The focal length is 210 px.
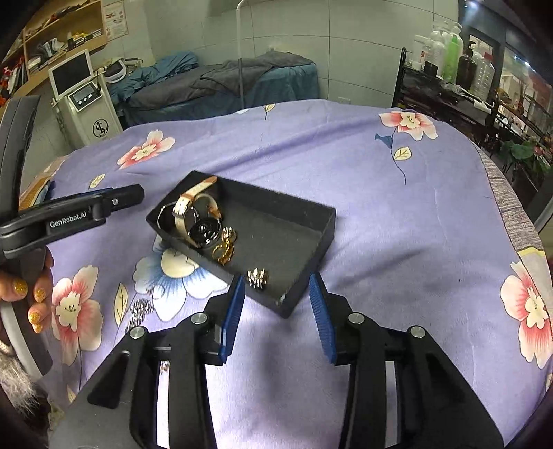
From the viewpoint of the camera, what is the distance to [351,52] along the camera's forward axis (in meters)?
0.873

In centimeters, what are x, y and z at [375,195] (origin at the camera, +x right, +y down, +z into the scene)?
(12.0, -3.4, 23.7)

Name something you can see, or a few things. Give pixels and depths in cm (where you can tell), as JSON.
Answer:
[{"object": "cream strap", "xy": [181, 213], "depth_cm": 19.7}, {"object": "thin silver ring", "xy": [162, 214]}, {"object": "small gold brooch", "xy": [257, 278], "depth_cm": 18.8}, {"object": "white machine", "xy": [86, 103]}, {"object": "treatment bed", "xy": [221, 82], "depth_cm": 73.1}, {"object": "silver chain", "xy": [138, 309]}]

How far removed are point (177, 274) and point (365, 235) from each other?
20.5 centimetres

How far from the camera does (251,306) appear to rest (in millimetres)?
178

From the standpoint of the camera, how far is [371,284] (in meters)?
0.168

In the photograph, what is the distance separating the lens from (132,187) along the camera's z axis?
0.516 ft

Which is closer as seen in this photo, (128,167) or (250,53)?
(128,167)

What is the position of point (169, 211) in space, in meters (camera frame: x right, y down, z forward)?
(-0.138, -0.016, 0.251)

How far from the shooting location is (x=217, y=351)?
0.061 metres

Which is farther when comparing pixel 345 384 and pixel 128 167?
pixel 128 167

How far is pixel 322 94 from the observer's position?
3.931 ft

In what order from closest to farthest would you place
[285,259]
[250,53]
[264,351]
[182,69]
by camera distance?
[264,351], [285,259], [250,53], [182,69]

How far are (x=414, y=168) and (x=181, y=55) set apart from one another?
2.094 meters

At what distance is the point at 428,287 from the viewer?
0.493 feet

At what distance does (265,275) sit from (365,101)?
51.39 inches

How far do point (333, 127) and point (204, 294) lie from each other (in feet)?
1.015

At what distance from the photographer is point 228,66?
2.553 feet
